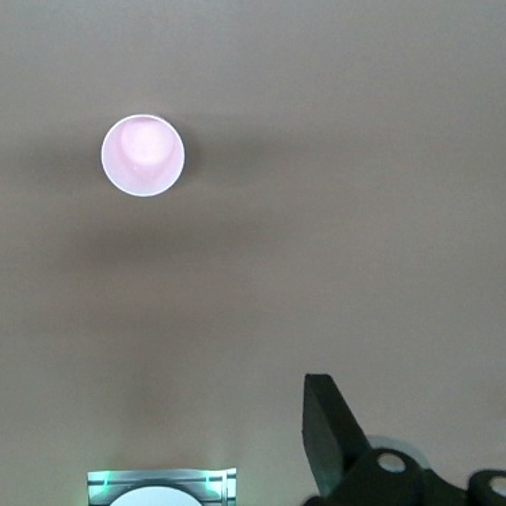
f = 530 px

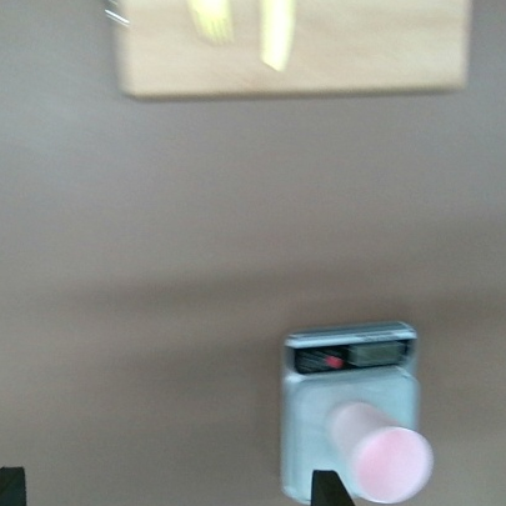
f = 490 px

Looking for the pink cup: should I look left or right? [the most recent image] right
